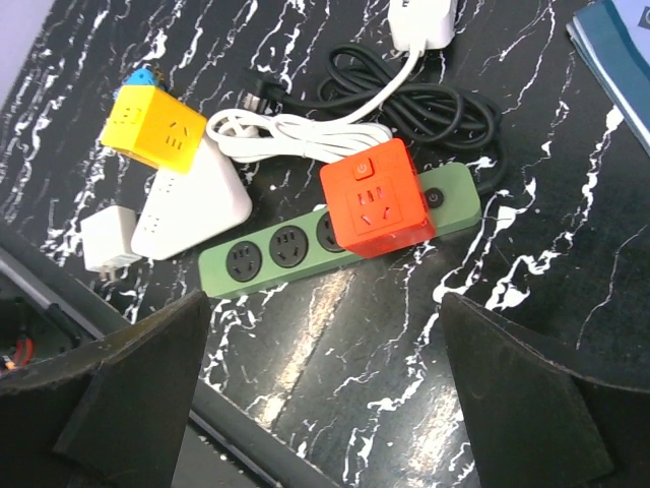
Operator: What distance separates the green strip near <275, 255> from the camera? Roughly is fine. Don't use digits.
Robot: thirty-four centimetres
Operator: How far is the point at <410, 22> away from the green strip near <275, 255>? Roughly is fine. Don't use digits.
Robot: twenty-two centimetres
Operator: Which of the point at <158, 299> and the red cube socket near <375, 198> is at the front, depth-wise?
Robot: the red cube socket near <375, 198>
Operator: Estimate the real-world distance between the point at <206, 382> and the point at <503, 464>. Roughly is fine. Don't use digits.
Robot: thirty-three centimetres
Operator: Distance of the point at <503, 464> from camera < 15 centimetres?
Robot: yes
